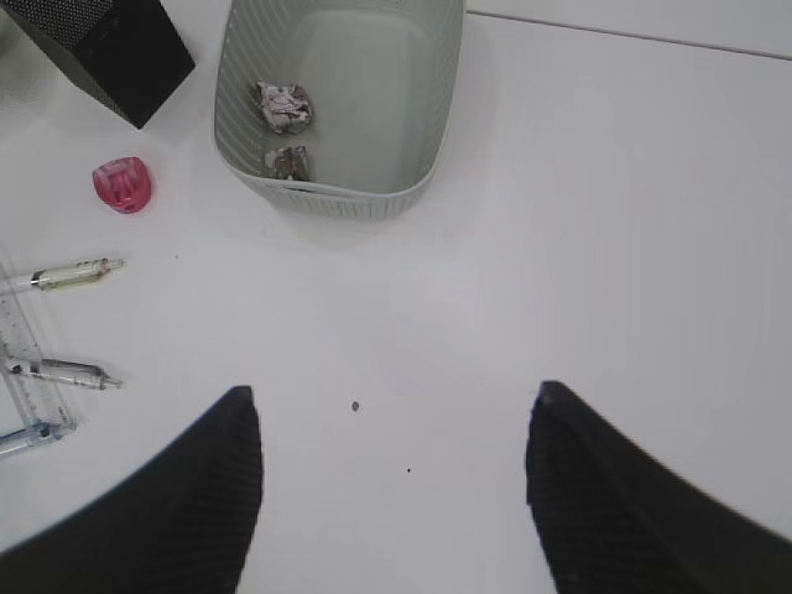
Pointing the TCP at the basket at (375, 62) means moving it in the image up.
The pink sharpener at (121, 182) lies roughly 16.1 inches from the fingertips.
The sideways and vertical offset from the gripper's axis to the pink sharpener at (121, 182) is 7.8 inches left and 2.2 inches down.
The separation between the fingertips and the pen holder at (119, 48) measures 15.5 inches.
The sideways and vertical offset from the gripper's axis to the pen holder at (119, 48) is 7.1 inches left and 1.6 inches up.
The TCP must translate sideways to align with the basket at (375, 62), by 0.2 inches left.
